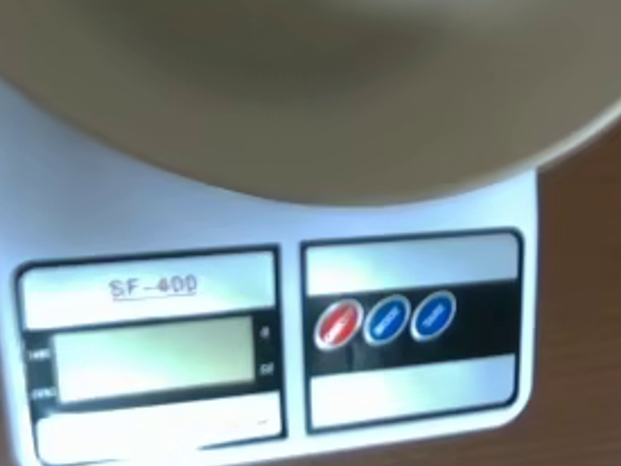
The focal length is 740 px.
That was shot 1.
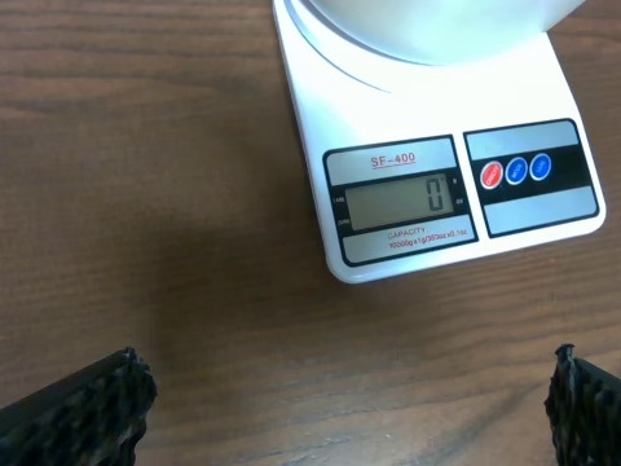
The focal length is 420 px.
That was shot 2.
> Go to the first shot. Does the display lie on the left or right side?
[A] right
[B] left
[B]
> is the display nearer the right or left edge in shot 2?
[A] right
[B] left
[A]
